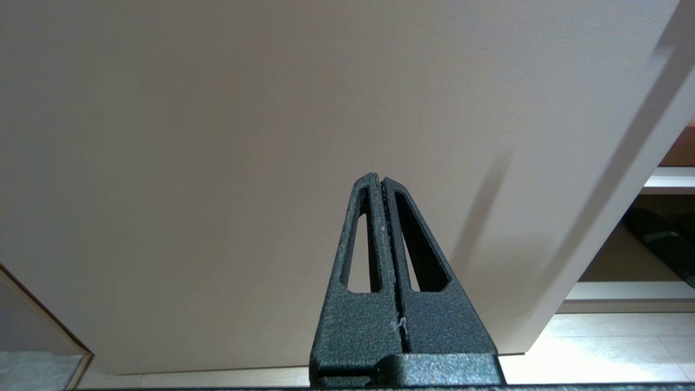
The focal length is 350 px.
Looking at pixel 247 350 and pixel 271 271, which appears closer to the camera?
pixel 271 271

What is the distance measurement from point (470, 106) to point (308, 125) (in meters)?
0.183

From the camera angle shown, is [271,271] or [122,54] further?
[271,271]

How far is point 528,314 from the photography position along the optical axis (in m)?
0.685

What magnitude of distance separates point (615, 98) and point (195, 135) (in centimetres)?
47.6

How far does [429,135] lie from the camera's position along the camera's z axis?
1.368 ft

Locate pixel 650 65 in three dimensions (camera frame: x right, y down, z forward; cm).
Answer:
(31.5, -14.0, 36.5)

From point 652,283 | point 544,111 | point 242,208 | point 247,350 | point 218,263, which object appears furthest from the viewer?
point 652,283

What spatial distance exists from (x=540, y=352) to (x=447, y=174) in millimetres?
598

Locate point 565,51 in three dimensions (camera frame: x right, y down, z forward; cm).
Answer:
(22.1, -15.1, 35.4)

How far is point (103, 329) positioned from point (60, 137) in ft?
1.507

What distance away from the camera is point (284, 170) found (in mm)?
447

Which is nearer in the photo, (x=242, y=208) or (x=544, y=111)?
(x=544, y=111)

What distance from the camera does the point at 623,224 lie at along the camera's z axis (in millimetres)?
1005

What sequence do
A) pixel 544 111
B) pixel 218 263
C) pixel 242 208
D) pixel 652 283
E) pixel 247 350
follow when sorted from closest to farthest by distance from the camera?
pixel 544 111 < pixel 242 208 < pixel 218 263 < pixel 247 350 < pixel 652 283

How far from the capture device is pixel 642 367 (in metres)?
0.782

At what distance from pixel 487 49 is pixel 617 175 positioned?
10.52 inches

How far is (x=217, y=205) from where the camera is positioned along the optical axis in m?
0.482

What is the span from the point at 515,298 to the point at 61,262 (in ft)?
2.524

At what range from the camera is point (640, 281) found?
2.841 ft

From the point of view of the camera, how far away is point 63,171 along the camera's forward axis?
44.1 cm

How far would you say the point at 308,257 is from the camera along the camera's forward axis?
21.88 inches

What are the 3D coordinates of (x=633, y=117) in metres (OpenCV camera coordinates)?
(0.331, -0.096, 0.405)
